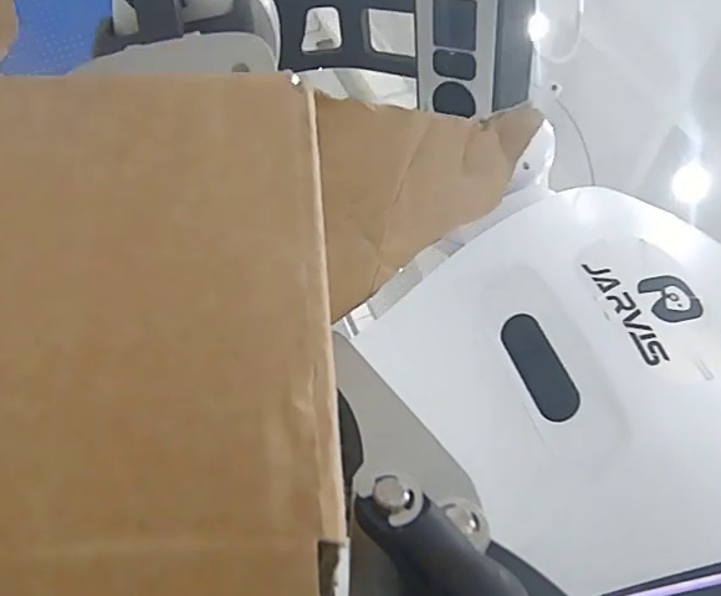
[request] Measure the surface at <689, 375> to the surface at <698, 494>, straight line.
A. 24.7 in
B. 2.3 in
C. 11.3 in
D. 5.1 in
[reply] B. 2.3 in
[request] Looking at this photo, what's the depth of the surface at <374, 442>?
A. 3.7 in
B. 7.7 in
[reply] A. 3.7 in
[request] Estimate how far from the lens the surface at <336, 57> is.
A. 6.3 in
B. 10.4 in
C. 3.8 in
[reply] B. 10.4 in
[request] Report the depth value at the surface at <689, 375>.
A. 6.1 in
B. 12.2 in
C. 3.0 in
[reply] B. 12.2 in
